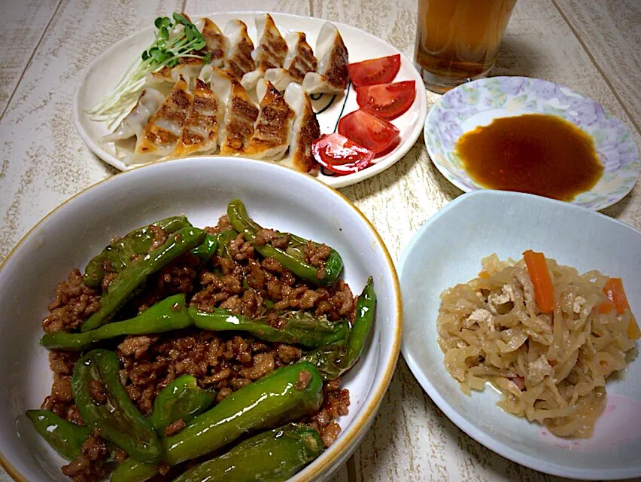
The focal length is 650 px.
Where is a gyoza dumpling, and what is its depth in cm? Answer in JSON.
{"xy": [302, 130], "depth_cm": 44.4}
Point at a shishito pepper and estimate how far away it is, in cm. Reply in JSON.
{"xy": [250, 412], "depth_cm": 28.8}
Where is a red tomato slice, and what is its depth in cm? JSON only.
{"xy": [341, 154], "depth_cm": 43.5}
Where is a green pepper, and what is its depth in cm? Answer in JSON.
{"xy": [285, 334], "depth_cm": 31.3}
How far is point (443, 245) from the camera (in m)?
0.38
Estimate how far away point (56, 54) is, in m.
0.55
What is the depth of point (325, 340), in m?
0.32
